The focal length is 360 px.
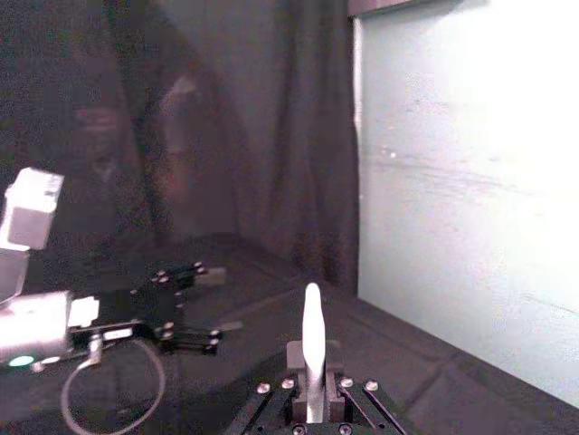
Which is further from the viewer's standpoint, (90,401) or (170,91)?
(170,91)

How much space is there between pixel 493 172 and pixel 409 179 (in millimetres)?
180

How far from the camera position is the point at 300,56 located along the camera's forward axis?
795 millimetres

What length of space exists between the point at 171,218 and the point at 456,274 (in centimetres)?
64.3

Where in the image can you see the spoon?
(312, 338)

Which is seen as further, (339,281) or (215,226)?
(339,281)

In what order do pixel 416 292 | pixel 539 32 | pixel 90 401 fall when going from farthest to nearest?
pixel 416 292, pixel 539 32, pixel 90 401

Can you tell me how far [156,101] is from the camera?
2.375ft

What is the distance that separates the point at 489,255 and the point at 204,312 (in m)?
0.552

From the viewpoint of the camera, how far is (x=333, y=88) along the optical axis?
2.685 feet

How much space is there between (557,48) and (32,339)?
76.9cm

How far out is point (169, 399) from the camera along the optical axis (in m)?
0.395

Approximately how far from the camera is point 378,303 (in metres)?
0.951

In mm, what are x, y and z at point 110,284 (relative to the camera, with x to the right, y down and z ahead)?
(-335, 124, 667)

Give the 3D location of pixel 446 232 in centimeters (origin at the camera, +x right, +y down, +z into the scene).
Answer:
(33.6, 3.1, 75.8)

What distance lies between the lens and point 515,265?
0.665m

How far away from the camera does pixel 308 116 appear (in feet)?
2.739

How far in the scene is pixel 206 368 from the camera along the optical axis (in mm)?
438
